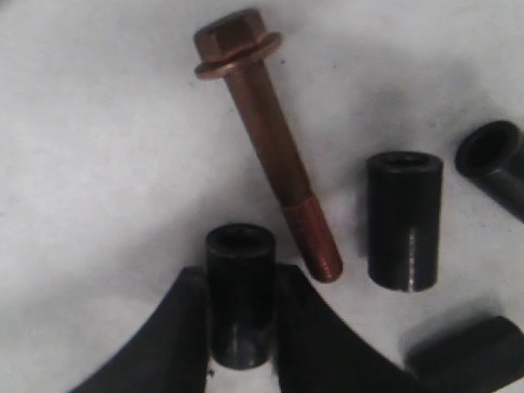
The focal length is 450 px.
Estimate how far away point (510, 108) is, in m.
0.121
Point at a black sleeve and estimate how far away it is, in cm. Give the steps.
Position in the image: (239, 324)
Edges: (241, 223), (241, 369)
Span in pixels = 369 − 223 = 146 px
Physical span ≈ 3.5 cm
Depth = focal length × physical span / span in pixels = 450 × 3.5 / 146 = 10.8 cm
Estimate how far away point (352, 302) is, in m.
0.134
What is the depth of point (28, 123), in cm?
10.2
